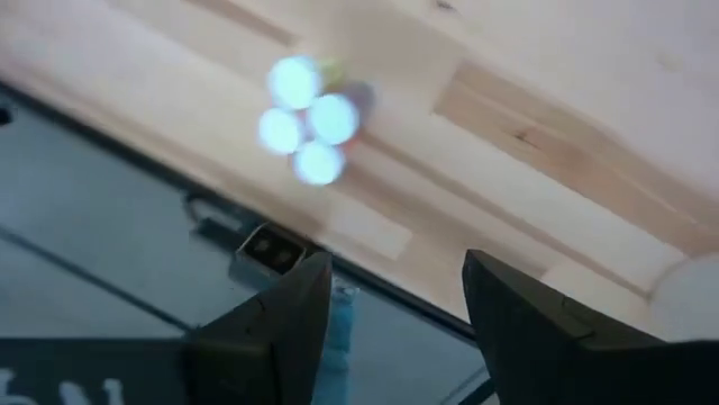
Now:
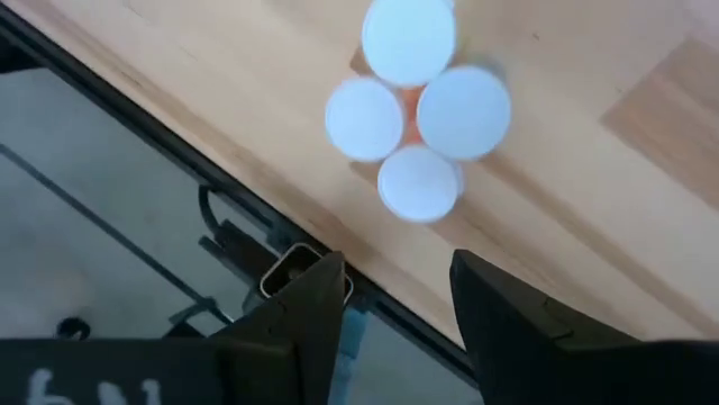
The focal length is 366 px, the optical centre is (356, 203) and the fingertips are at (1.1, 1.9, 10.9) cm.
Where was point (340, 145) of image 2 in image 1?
[271, 147]
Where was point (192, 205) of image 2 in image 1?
[176, 216]
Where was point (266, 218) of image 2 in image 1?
[237, 211]
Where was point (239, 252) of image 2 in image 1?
[220, 236]
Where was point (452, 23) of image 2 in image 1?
[313, 74]
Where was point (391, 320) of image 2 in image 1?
[352, 278]
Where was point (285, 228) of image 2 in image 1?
[253, 216]
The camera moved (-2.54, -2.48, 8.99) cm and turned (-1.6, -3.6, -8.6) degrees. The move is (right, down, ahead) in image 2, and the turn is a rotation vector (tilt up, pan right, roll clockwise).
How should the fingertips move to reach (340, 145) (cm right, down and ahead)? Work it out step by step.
Match in image 1: (271, 147)
Lens distortion: small
Corrected for the turn = (271, 147) rotated by (1.6, 3.6, 8.6) degrees = (304, 127)
Disparity in x = 304 - 340 = -36 px
Pixels from centre = 304 - 356 = -52 px
Depth = (focal length * move right - pixels from centre * move ahead) / disparity = (366 * (-2.54) - (-52) * 8.99) / (-36) = (-929.64 - (-467.48)) / (-36) = -462.16 / (-36) = 12.8 cm
Right of the camera = (x - centre x) * depth / focal length = (340 - 356) * 12.8 / 366 = -0.6 cm
Down from the camera = (y - centre y) * depth / focal length = (145 - 203) * 12.8 / 366 = -2.0 cm
Offset = (right, down, depth) - fingertips = (-0.6, -2.0, 12.8) - (1.1, 1.9, 10.9) = (-1.7, -3.9, 1.9) cm
Between the fingers? no
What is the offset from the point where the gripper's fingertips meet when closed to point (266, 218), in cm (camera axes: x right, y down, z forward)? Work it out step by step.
Match in image 1: (237, 211)
Lens distortion: small
Corrected for the turn = (237, 211) rotated by (1.6, 3.6, 8.6) degrees = (263, 185)
Disparity in y = 185 - 218 = -33 px
Pixels from centre = 185 - 203 = -18 px
Depth = (focal length * move down - pixels from centre * move ahead) / disparity = (366 * (-2.48) - (-18) * 8.99) / (-33) = (-907.68 - (-161.82)) / (-33) = -745.86 / (-33) = 22.6 cm
Right of the camera = (x - centre x) * depth / focal length = (266 - 356) * 22.6 / 366 = -5.6 cm
Down from the camera = (y - centre y) * depth / focal length = (218 - 203) * 22.6 / 366 = 0.9 cm
Offset = (right, down, depth) - fingertips = (-5.6, 0.9, 22.6) - (1.1, 1.9, 10.9) = (-6.7, -1.0, 11.7) cm
Between the fingers? no
